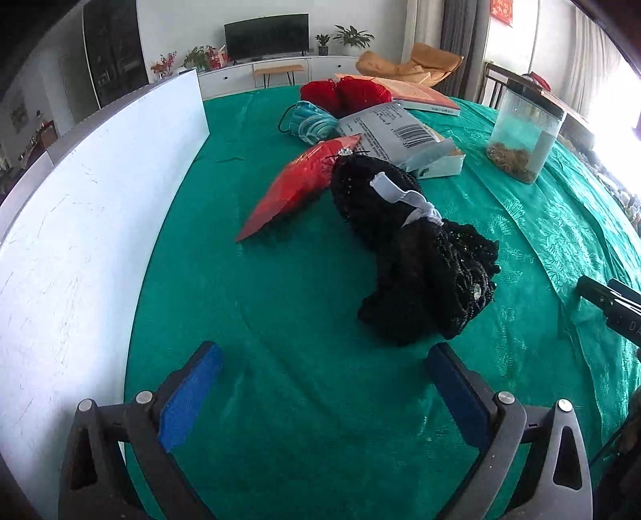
1. depth of the surface at (458,242)
~11.8 centimetres
2. depth of the surface at (425,401)
~9.8 centimetres
3. depth of the surface at (327,347)
~11.4 centimetres
4. depth of the surface at (496,425)
~5.2 centimetres
